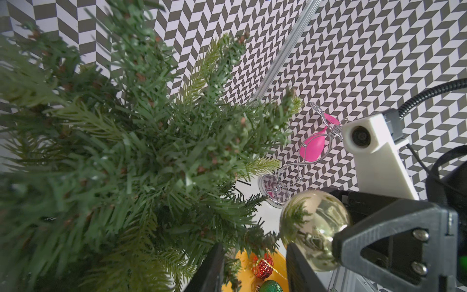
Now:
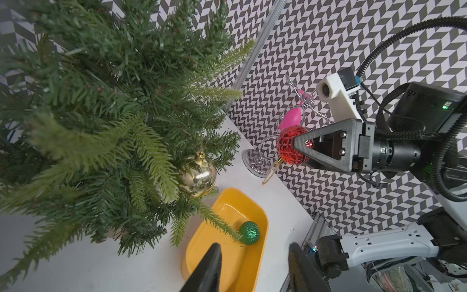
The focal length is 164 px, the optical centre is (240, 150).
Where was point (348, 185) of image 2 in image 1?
hidden
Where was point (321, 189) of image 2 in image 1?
hidden
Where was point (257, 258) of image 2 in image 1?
out of view
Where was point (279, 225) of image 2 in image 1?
hidden
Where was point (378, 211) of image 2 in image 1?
hidden
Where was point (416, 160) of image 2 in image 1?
out of view
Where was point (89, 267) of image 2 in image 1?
out of view
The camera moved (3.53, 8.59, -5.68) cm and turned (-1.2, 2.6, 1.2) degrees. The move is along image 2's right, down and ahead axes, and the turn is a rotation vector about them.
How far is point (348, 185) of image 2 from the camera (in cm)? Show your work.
In image 1: hidden, so can't triangulate
Estimated depth ≈ 68.1 cm
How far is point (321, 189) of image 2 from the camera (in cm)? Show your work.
In image 1: hidden, so can't triangulate
Estimated depth ≈ 74.4 cm
